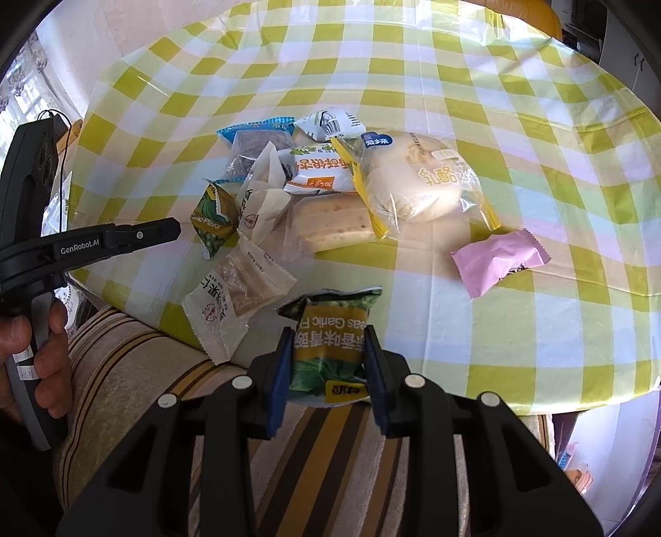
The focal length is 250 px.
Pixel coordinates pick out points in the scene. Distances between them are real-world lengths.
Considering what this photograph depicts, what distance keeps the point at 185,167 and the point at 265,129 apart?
0.429 feet

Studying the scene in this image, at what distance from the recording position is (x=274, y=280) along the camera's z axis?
151 mm

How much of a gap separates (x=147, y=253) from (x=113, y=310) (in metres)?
0.071

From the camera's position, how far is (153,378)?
0.121 m

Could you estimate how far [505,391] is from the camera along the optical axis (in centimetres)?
12.1

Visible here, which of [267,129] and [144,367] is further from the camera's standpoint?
[267,129]

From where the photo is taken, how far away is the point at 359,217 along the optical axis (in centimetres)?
16.9

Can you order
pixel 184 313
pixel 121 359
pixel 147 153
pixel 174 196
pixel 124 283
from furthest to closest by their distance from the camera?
pixel 147 153 > pixel 174 196 > pixel 124 283 > pixel 184 313 > pixel 121 359

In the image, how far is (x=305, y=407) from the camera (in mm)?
128

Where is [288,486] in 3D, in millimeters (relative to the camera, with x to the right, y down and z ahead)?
(-19, 97, 83)

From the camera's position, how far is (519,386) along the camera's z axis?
0.395ft

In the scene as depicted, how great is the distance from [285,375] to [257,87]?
0.428 meters

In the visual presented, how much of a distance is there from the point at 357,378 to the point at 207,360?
108 mm

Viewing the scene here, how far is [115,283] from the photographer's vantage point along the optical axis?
0.648 ft

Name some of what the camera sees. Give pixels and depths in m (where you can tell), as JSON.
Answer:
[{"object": "yellow-edged bag", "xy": [417, 178], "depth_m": 0.141}, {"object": "yellow check cloth", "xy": [413, 62], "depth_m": 0.299}, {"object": "wrapped bread slice", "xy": [331, 223], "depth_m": 0.168}, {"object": "white packet", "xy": [331, 120], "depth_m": 0.207}, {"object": "pink packet", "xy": [500, 260], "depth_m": 0.137}, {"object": "clear cracker packet", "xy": [236, 298]}]

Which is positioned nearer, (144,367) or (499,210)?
(144,367)

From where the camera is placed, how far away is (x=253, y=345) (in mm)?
158

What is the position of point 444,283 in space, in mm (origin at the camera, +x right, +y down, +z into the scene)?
(78, 7, 159)
